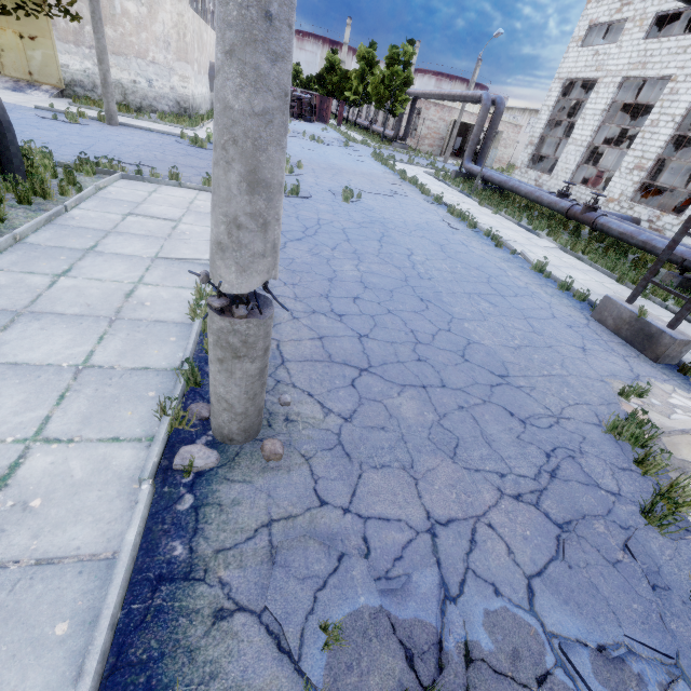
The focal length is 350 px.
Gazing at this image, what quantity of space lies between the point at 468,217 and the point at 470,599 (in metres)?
13.6

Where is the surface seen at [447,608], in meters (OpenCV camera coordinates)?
(0.76, 1.96, 2.57)

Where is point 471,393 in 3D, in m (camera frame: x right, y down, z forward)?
(1.74, 0.66, 4.78)

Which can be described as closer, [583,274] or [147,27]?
[583,274]

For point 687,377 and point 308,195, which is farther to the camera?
point 308,195

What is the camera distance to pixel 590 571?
2998 millimetres

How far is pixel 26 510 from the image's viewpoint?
254 centimetres

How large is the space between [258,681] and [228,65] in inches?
142

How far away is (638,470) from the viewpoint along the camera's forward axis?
421 centimetres

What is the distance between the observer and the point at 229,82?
201 centimetres

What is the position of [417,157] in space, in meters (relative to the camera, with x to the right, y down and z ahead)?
(7.12, -18.69, 34.28)

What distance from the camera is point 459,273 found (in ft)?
28.6

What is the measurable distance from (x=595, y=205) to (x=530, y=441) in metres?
15.2

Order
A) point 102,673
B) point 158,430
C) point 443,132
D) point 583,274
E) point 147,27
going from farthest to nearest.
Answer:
point 443,132 → point 147,27 → point 583,274 → point 158,430 → point 102,673

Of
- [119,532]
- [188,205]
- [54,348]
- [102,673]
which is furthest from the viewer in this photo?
[188,205]

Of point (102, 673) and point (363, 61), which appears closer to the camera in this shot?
point (102, 673)

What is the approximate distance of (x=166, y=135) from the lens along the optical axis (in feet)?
53.0

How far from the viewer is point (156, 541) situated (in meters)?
2.54

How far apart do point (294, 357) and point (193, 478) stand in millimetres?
2008

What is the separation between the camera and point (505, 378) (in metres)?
5.26

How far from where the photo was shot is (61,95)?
62.0ft

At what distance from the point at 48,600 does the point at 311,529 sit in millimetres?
1721

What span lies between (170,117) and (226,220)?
2188 cm
